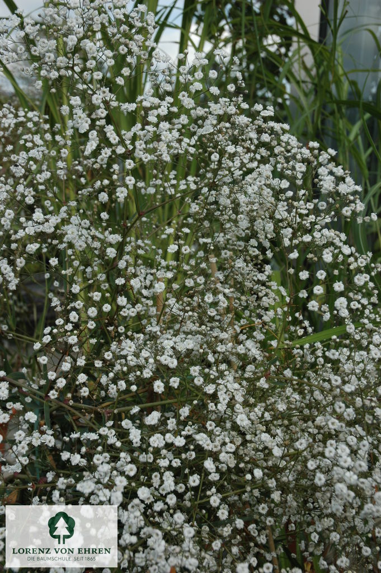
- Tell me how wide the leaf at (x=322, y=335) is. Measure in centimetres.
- Somewhere near 0.9 centimetres.
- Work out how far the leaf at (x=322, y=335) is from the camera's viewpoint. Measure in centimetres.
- 78.3 centimetres, roughly.
